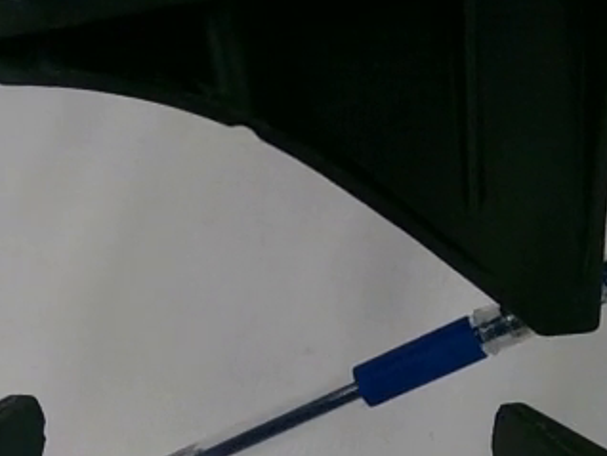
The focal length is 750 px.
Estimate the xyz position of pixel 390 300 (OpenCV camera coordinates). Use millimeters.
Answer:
(40, 34, 343)

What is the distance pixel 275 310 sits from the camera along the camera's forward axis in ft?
1.162

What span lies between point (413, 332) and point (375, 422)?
44 millimetres

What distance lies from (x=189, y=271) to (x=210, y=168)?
2.20 inches

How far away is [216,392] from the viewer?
0.346 m

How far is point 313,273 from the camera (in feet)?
1.170

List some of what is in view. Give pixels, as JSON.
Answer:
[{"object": "thin blue-and-clear plastic pen", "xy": [415, 376]}]

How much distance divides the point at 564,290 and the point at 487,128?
0.118 feet

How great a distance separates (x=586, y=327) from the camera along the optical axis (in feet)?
0.475

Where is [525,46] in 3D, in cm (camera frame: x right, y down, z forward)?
(3.5, -2.8, 12.3)

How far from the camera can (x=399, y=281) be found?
0.345 metres

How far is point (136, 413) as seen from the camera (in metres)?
0.351

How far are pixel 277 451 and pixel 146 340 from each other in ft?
0.288

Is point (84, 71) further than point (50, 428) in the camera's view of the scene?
No

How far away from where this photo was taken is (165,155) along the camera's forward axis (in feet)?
1.315

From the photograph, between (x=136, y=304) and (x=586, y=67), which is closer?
(x=586, y=67)

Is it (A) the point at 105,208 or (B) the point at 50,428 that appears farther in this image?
(A) the point at 105,208

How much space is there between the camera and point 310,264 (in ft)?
1.176
